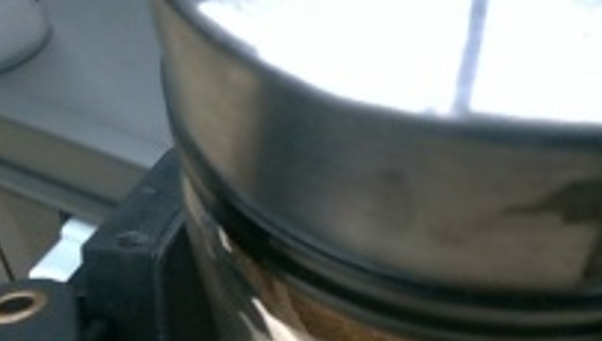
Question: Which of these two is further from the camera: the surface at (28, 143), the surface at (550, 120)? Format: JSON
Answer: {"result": "surface at (28, 143)"}

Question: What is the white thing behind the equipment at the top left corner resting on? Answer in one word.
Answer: Surface

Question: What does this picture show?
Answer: It shows a blurry close-up of a shiny, round metal object beside some black parts, with a pale surface behind.

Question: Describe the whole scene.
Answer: A large, shiny, round metal object fills most of the view, with a bright glare across its top and a dark groove around its side. To its left are black parts, one with a brass-coloured ring, and behind them is a pale surface with part of a white object at the top left corner. The image is rather blurry.

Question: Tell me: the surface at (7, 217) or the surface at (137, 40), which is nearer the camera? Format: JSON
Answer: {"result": "surface at (7, 217)"}

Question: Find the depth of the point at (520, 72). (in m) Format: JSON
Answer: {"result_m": 0.042}

